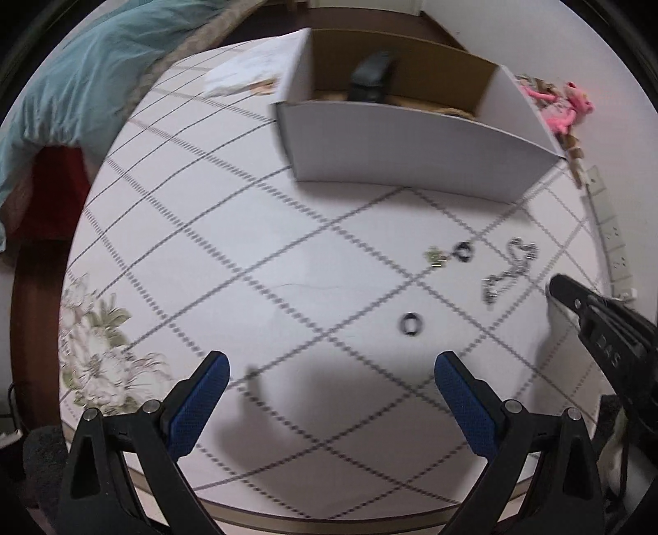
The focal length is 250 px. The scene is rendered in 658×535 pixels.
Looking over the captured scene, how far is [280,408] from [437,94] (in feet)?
0.936

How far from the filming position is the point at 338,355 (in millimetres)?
138

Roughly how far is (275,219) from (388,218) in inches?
2.89

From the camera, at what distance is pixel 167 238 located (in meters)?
0.156

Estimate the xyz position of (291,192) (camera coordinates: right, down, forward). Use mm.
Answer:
(-26, -59, 163)

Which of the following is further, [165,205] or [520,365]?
[165,205]

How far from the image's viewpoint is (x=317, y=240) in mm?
154

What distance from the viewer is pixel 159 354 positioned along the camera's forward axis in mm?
137

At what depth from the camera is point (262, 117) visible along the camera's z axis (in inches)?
7.20

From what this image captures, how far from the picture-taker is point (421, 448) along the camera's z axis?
123 mm

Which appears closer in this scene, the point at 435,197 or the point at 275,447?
the point at 275,447

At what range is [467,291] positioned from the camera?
14.7cm

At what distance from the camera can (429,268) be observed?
15.0 centimetres

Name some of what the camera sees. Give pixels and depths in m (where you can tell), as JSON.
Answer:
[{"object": "grey dotted diamond grid", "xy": [255, 255], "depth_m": 0.152}, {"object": "small dark ring", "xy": [411, 323]}, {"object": "tangled silver chain", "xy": [512, 273]}]

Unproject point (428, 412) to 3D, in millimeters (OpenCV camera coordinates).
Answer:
(59, 80, 129)

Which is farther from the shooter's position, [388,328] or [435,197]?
[435,197]

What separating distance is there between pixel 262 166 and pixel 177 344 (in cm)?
13.8

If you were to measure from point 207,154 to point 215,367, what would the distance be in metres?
0.169
